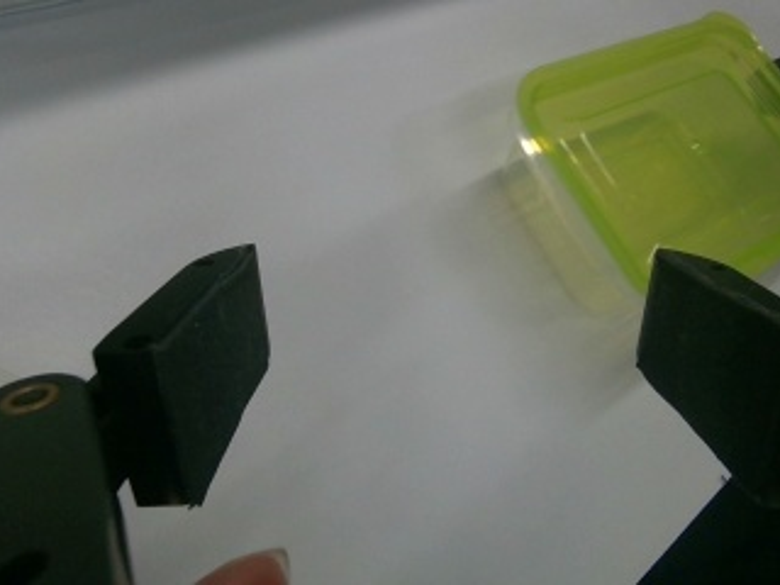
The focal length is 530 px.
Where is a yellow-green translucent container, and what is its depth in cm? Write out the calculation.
Pixel: (754, 193)
Opposite edges: (604, 48), (772, 261)
Size in pixels = √((772 − 604)² + (261 − 48)²) = 271 px
Physical size ≈ 11.7 cm
Depth = focal length × physical size / size in pixels = 530 × 11.7 / 271 = 22.9 cm
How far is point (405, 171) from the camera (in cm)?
23.0
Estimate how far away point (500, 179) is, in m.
0.245
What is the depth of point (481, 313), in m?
0.216
